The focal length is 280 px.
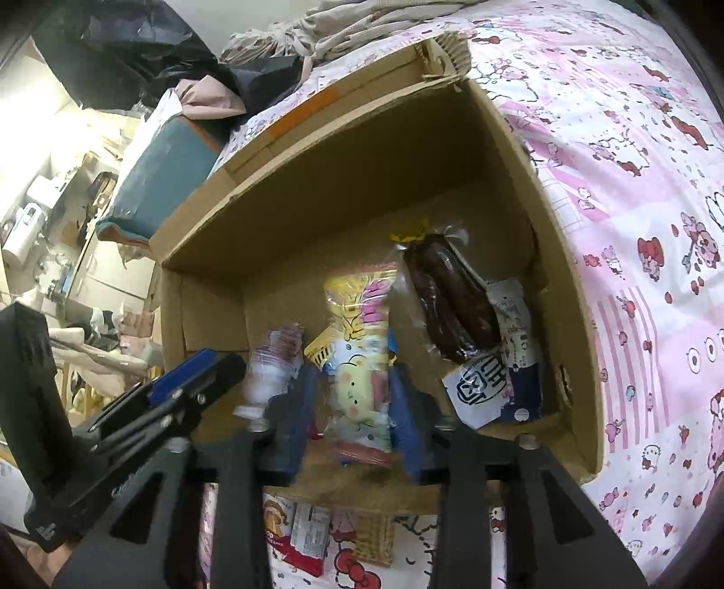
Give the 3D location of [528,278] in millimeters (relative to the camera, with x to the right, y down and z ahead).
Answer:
(113, -15, 152)

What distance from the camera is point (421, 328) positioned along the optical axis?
0.194 meters

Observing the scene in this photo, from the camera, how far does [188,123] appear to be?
60.6 cm

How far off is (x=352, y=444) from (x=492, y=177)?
6.82 inches

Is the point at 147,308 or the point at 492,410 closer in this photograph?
the point at 492,410

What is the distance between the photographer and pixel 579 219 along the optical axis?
15.0 centimetres

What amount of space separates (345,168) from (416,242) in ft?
0.244

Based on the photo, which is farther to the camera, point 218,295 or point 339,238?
point 218,295

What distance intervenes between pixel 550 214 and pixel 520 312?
82 millimetres

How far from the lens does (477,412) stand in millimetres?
162

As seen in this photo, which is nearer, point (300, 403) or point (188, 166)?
point (300, 403)

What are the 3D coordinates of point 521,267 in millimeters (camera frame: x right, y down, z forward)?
(113, -22, 159)

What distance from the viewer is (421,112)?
0.115 m

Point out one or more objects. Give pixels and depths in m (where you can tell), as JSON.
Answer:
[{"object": "pink cartoon-print cloth", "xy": [643, 227]}, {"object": "white-and-navy sachet", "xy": [493, 385], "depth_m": 0.161}, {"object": "yellow-and-pink cartoon snack bag", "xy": [362, 358], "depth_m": 0.117}]

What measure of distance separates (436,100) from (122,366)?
170.2 cm

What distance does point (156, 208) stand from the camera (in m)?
0.476

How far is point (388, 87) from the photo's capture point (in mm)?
229

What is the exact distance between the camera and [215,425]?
22.0cm
